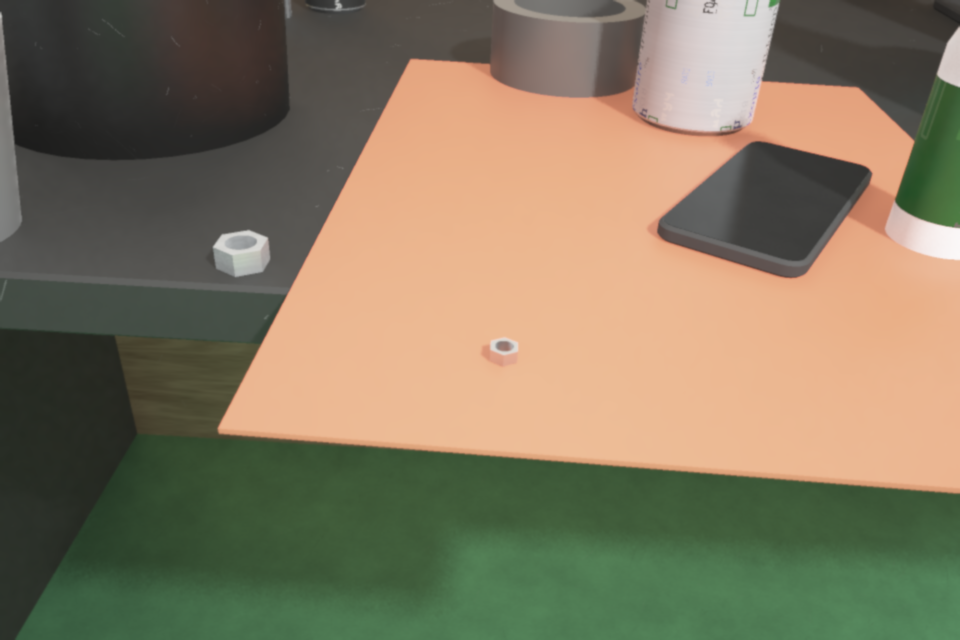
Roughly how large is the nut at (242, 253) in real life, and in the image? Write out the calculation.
Physical size ≈ 2.1 cm
Endpoints: (215, 258), (268, 249)
Size in the image = √((268 − 215)² + (258 − 249)²) = 54 px
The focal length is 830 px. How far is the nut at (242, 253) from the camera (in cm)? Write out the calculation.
Depth = focal length × physical size ÷ size in the image = 830 × 2.1 ÷ 54 = 32.3 cm
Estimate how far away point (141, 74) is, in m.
0.41
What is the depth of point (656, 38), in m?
0.48
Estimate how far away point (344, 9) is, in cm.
72.2
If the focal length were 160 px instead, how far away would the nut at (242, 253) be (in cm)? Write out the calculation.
Depth = focal length × physical size ÷ size in the image = 160 × 2.1 ÷ 54 = 6.2 cm
